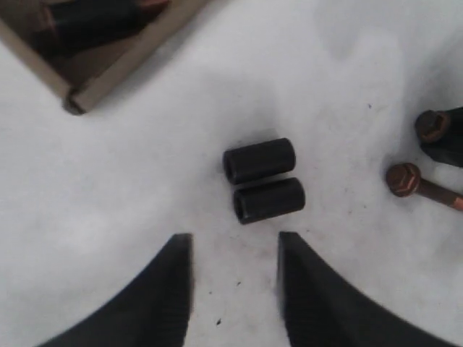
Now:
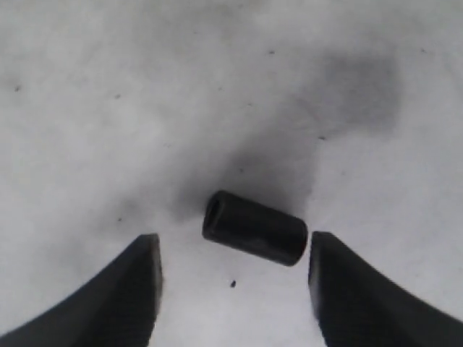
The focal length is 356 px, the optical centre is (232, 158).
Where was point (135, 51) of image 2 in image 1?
out of view
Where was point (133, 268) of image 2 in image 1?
on the gripper
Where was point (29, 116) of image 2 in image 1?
out of view
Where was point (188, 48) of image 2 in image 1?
out of view
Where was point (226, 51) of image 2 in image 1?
out of view
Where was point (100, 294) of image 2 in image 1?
on the gripper
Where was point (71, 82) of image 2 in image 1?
out of view
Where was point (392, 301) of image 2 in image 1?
on the gripper
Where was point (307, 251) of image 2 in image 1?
on the gripper
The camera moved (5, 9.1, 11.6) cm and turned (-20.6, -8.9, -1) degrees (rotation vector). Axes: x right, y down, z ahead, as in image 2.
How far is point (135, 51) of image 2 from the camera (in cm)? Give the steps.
Match in image 1: out of view, so can't triangulate
Depth ≈ 11.2 cm
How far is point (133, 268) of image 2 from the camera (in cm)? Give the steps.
Match in image 1: it moves with the camera, so can't triangulate
Depth ≈ 9.2 cm
